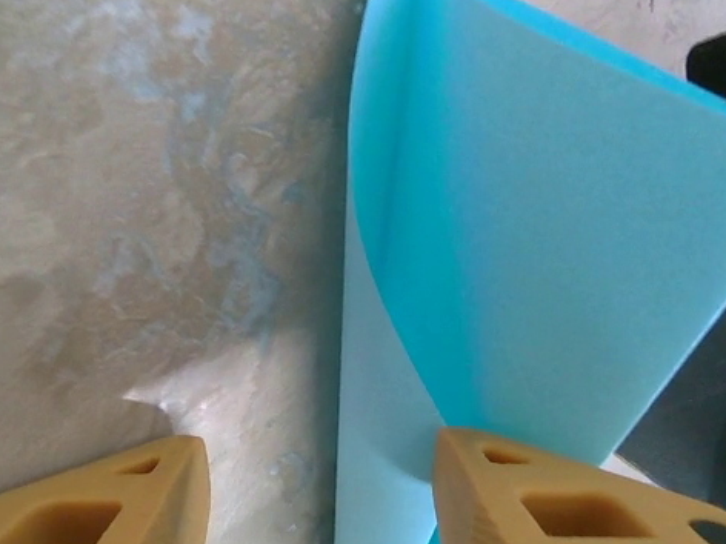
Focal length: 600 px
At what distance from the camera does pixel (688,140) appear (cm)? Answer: 6.9 cm
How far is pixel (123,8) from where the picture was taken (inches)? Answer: 2.7 in
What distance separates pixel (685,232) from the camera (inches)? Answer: 2.9 in
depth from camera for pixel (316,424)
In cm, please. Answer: 12.4 cm
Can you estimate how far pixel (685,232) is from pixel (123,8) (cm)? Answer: 7.2 cm
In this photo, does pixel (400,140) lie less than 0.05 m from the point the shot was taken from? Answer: No
